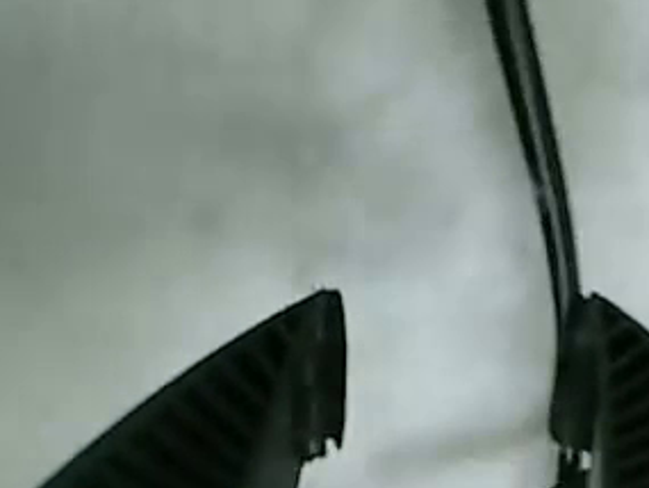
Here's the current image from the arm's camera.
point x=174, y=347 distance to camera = 14.8 cm.
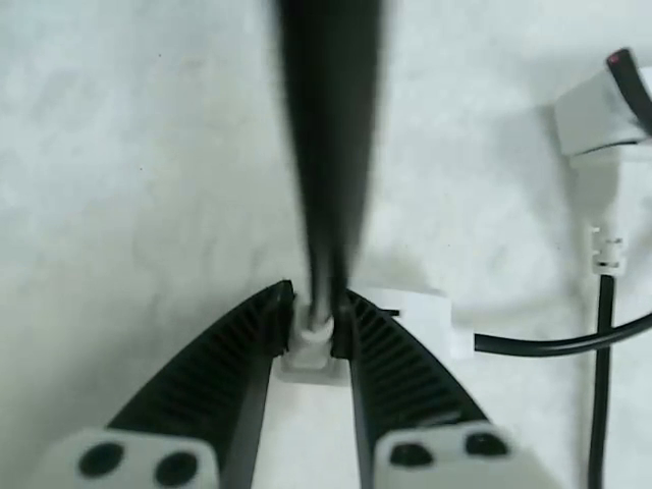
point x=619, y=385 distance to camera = 14.4 cm.
